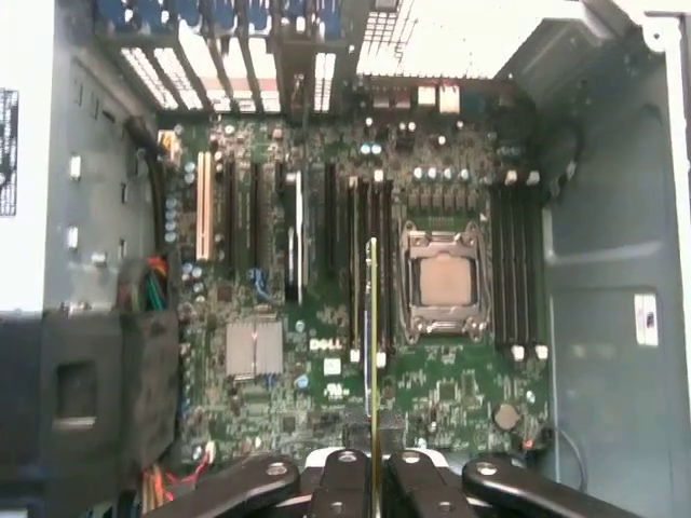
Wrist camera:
[INFO] distant one of point (683, 173), point (396, 292): point (396, 292)
[INFO] point (402, 357) distance from viewpoint: 35.8 cm
[INFO] range to point (18, 28): 20.6 cm
